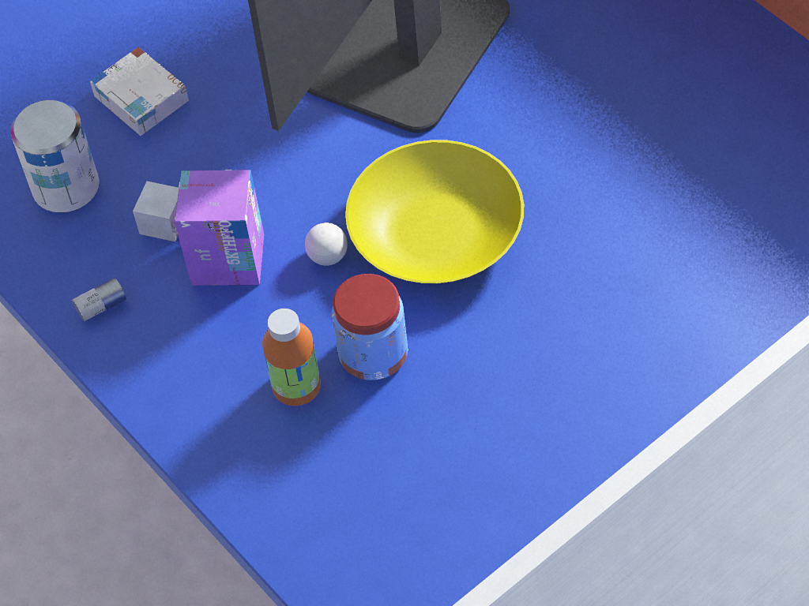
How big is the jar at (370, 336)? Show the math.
Real size ≈ 11.1 cm
Edge pixels: (362, 274), (376, 379)
Size in pixels = √((376 − 362)² + (379 − 274)²) = 106 px
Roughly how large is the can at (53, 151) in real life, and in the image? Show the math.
Real size ≈ 12.5 cm
Edge pixels: (37, 101), (73, 210)
Size in pixels = √((73 − 37)² + (210 − 101)²) = 115 px
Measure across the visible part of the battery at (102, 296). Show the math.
Real size ≈ 5.2 cm
Edge pixels: (76, 311), (121, 287)
Size in pixels = √((121 − 76)² + (311 − 287)²) = 51 px
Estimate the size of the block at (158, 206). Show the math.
Real size ≈ 5.6 cm
Edge pixels: (152, 236), (163, 185)
Size in pixels = √((163 − 152)² + (236 − 185)²) = 52 px
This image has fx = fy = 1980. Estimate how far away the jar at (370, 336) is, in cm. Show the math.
Depth = focal length × real size / size in pixels = 1980 × 11.1 / 106 = 207.3 cm
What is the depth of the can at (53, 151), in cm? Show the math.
Depth = focal length × real size / size in pixels = 1980 × 12.5 / 115 = 215.2 cm
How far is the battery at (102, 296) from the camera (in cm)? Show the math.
Depth = focal length × real size / size in pixels = 1980 × 5.2 / 51 = 201.9 cm
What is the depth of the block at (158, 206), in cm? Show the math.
Depth = focal length × real size / size in pixels = 1980 × 5.6 / 52 = 213.2 cm
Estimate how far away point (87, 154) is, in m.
2.110
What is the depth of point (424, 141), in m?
2.123
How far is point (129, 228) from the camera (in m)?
2.132
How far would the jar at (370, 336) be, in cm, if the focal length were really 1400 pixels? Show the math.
Depth = focal length × real size / size in pixels = 1400 × 11.1 / 106 = 146.6 cm
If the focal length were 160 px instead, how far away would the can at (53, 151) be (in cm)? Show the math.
Depth = focal length × real size / size in pixels = 160 × 12.5 / 115 = 17.4 cm
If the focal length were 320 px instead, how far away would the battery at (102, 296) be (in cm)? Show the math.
Depth = focal length × real size / size in pixels = 320 × 5.2 / 51 = 32.6 cm
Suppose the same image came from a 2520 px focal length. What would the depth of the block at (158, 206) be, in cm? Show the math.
Depth = focal length × real size / size in pixels = 2520 × 5.6 / 52 = 271.4 cm
